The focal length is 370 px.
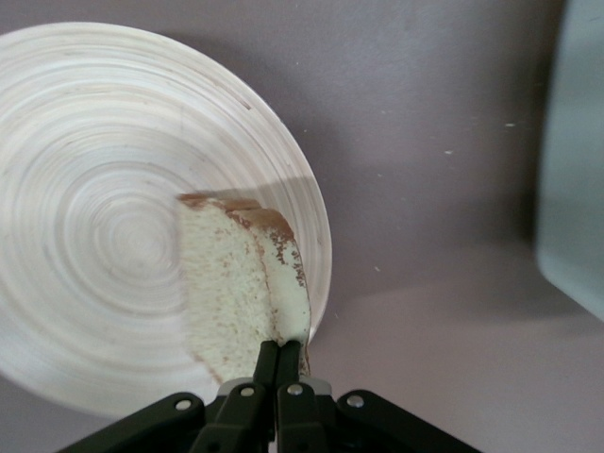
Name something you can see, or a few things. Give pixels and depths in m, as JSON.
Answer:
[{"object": "bread", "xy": [231, 284], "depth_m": 0.168}, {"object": "plate", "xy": [95, 142], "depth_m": 0.255}]

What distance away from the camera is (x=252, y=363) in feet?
0.536

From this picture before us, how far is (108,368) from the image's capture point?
31.2 centimetres

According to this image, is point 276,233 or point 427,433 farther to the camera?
point 276,233

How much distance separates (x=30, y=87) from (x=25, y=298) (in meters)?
0.168

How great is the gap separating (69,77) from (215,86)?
0.095 meters

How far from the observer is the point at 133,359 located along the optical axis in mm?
313

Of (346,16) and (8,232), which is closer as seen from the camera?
(346,16)

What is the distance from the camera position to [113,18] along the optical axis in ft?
0.821

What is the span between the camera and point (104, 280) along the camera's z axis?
0.299 metres

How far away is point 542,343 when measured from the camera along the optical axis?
1.099 feet

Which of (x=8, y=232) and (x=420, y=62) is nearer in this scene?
(x=420, y=62)

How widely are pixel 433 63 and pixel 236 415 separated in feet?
0.833

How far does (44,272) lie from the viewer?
0.291 m

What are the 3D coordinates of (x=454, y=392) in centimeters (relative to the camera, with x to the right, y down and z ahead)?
(14.6, 16.0, 35.3)

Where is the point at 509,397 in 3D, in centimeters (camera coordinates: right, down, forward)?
(20.2, 16.7, 35.6)

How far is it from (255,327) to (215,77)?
152 millimetres

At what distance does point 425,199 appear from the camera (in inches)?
11.39
